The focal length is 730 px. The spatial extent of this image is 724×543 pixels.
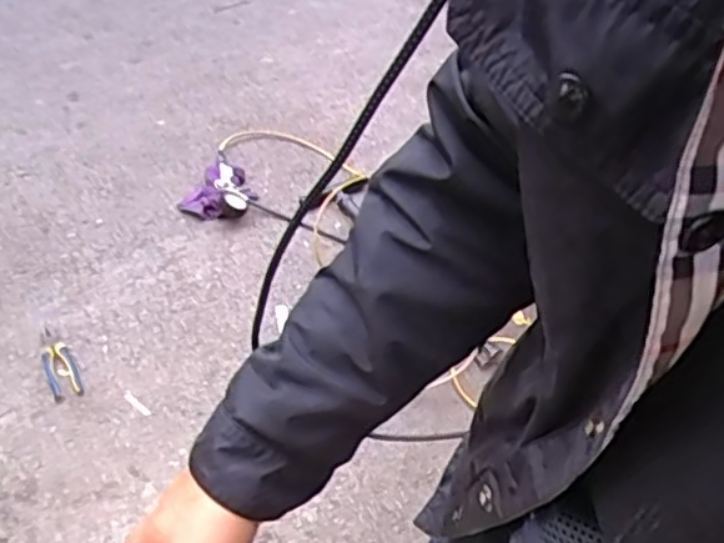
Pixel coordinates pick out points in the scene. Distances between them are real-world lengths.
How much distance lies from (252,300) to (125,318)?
285mm

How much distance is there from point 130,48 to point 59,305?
3.309 ft

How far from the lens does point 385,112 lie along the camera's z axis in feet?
6.800

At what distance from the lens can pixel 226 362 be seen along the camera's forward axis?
60.62 inches

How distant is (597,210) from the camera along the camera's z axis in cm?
25.1

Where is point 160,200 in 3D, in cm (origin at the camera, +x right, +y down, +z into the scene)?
(-50.7, -17.9, 182.3)

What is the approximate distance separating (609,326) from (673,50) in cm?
10.4

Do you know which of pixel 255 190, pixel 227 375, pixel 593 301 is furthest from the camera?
pixel 255 190

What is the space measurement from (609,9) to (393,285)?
0.657 ft

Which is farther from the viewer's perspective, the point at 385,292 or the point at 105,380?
the point at 105,380

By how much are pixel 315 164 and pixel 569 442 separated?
1785mm

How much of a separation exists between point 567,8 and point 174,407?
134.0 centimetres

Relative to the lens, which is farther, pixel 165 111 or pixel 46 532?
pixel 165 111

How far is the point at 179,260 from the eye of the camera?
170.2cm

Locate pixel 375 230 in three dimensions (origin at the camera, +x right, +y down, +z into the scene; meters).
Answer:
(0.007, -0.023, 0.409)

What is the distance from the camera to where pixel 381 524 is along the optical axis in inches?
52.95

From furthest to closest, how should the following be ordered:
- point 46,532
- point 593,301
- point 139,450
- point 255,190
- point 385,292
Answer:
point 255,190 → point 139,450 → point 46,532 → point 385,292 → point 593,301

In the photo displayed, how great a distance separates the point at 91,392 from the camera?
4.676 feet

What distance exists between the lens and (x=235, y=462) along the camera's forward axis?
411 mm

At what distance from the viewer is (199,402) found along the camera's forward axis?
4.828ft

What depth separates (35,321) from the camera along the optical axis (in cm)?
149.6

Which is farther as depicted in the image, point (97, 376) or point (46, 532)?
point (97, 376)

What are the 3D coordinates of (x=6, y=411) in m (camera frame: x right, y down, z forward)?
(-0.671, 0.264, 1.361)
